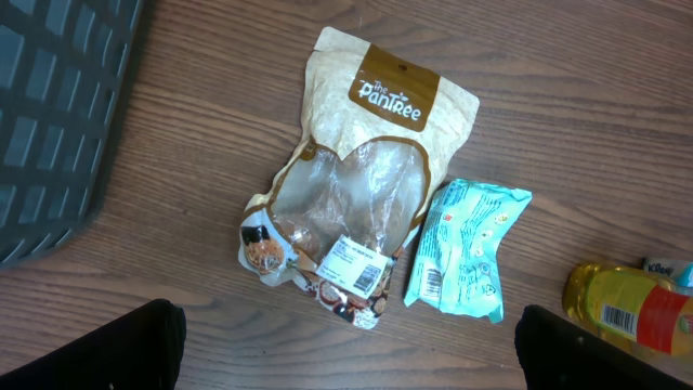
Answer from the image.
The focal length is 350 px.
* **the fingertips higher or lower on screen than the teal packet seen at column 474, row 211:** lower
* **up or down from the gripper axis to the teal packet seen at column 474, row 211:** down
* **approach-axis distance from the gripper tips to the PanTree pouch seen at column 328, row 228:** 0.167 m
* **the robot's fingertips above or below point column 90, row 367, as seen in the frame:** above
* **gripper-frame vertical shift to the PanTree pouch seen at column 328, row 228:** 0.072 m down
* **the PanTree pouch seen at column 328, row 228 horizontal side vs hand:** left
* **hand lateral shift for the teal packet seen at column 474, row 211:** 0.104 m to the right
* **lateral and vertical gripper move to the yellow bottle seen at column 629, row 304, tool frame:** 0.217 m to the right / 0.121 m down
